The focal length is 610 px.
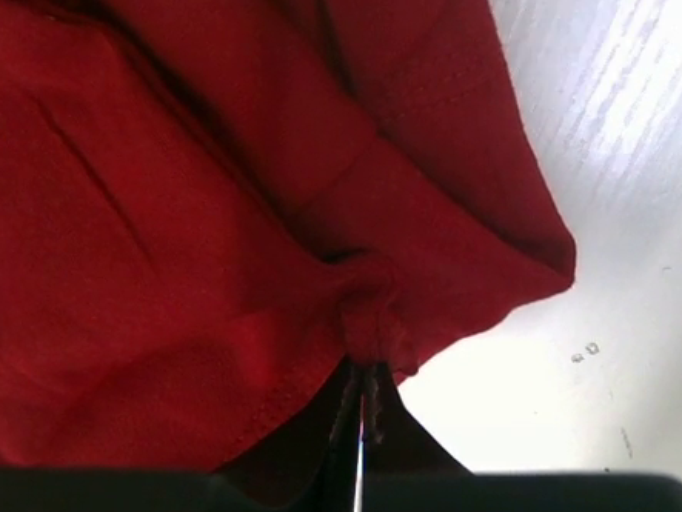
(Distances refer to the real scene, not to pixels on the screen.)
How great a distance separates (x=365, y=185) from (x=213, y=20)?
0.04 metres

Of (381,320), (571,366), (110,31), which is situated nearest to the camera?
(110,31)

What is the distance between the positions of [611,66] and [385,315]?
69mm

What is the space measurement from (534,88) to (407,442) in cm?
7.7

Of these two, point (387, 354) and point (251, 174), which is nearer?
point (251, 174)

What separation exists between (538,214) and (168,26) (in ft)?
0.26

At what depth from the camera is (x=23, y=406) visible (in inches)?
5.73

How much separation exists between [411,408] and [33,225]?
114 millimetres

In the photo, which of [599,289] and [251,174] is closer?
[251,174]

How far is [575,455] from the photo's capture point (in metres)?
0.19

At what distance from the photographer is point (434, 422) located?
18.6cm

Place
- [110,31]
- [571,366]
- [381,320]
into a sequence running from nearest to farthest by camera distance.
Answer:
[110,31], [381,320], [571,366]

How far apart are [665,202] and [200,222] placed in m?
0.10

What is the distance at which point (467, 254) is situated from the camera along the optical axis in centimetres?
12.5

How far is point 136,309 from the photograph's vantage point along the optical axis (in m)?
0.12

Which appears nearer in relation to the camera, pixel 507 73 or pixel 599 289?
pixel 507 73

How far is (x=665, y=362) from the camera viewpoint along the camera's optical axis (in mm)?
162

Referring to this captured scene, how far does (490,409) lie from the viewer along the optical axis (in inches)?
7.09

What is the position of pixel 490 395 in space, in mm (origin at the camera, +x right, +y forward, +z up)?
(45, 177, -42)

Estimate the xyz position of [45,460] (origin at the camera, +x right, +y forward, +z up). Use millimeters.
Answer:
(-73, 152, -51)

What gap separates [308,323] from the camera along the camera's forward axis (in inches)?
5.32

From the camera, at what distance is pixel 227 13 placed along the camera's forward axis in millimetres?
104

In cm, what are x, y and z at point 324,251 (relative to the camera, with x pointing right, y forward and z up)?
(-0.3, 12.6, 0.1)
